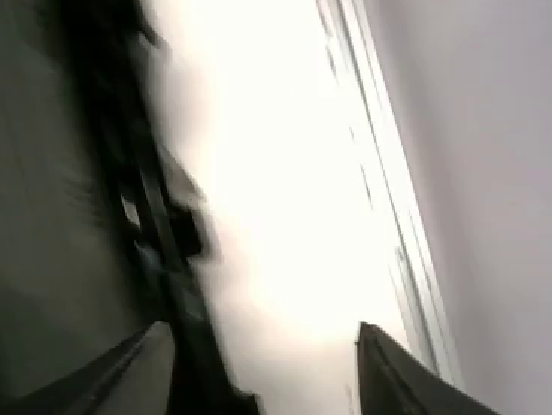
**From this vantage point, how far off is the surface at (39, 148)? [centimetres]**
approx. 22.8 cm

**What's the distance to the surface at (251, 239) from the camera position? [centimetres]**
approx. 41.2 cm

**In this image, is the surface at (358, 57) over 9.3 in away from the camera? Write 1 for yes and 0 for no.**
1

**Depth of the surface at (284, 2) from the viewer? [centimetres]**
approx. 44.3 cm

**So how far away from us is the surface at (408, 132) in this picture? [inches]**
approx. 17.6 in

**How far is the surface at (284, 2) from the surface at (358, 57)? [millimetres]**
approx. 67 mm

